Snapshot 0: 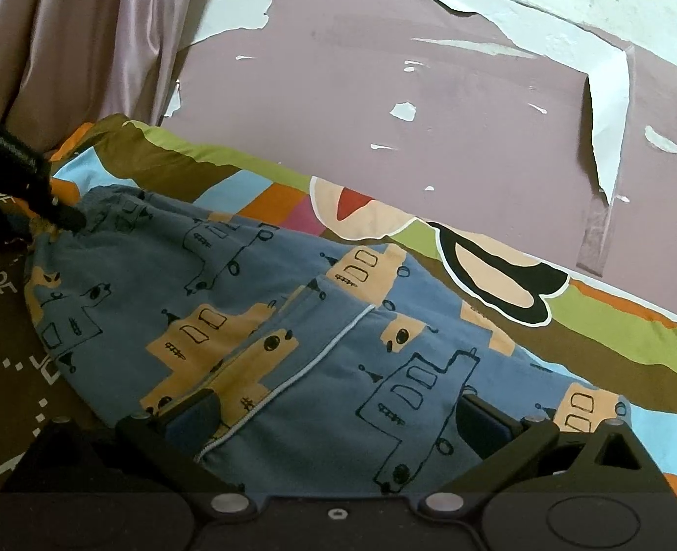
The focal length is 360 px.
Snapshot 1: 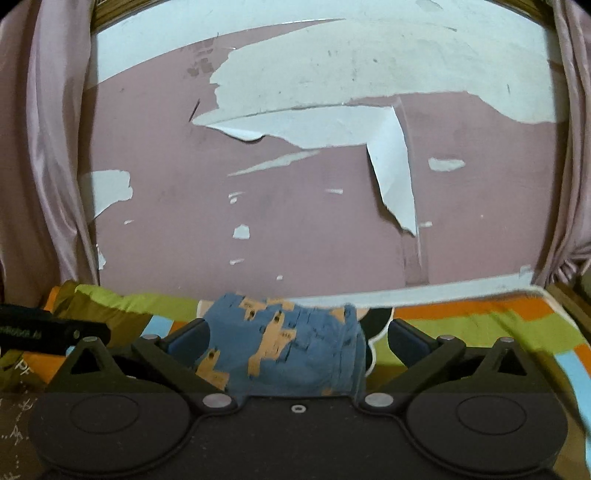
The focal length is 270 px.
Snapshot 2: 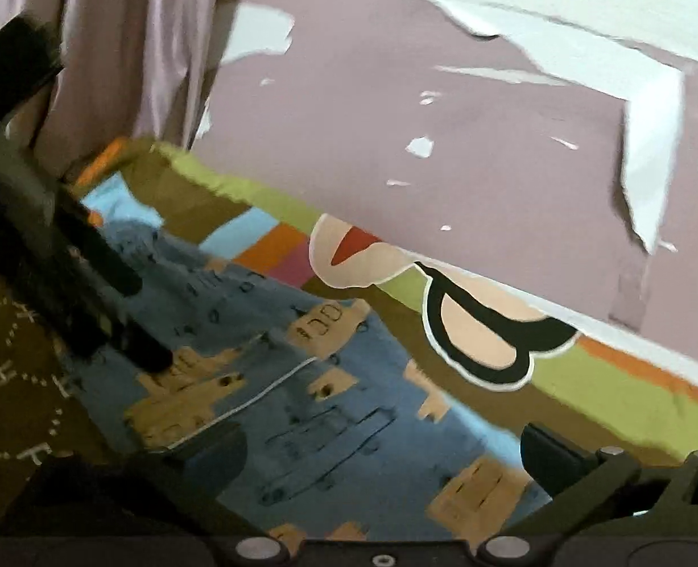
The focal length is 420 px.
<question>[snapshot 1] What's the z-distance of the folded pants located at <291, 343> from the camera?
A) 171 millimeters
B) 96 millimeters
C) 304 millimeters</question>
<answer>C</answer>
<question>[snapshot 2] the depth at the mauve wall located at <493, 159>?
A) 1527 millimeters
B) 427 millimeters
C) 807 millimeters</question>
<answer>B</answer>
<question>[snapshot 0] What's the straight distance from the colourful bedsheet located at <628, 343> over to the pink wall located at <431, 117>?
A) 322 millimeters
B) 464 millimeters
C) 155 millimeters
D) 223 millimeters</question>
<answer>A</answer>
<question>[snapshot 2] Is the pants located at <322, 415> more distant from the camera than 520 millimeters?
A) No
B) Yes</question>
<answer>A</answer>
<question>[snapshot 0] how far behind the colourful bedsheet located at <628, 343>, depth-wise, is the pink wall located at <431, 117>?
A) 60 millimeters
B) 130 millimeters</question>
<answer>B</answer>
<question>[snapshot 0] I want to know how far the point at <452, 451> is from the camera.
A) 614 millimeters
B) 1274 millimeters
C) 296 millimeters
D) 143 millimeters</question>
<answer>D</answer>
